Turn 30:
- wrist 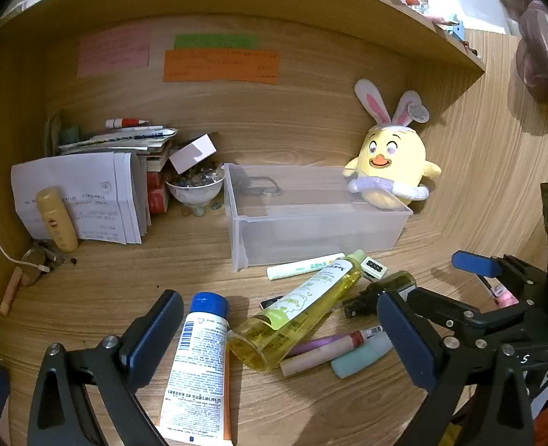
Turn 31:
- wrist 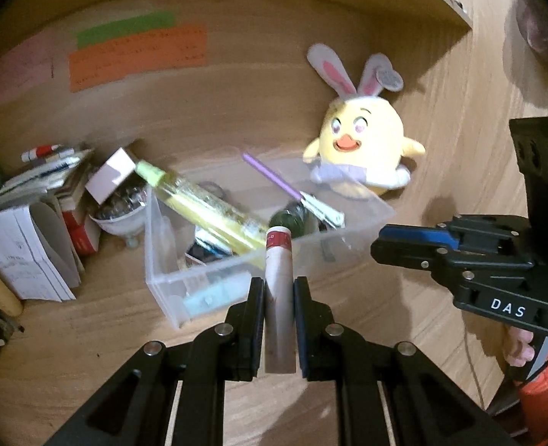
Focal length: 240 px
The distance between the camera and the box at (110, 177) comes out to 24 cm.
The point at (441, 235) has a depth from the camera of 13 cm.
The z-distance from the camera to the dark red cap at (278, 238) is 14 cm.
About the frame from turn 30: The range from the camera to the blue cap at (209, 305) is 19 cm.
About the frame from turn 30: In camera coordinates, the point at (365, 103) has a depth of 43 cm.
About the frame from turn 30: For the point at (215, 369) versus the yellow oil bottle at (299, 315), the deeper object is the yellow oil bottle at (299, 315).
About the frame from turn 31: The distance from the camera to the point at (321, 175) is 36 cm.
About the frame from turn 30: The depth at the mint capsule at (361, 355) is 18 cm.
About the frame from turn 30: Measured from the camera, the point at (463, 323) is 9 cm away.
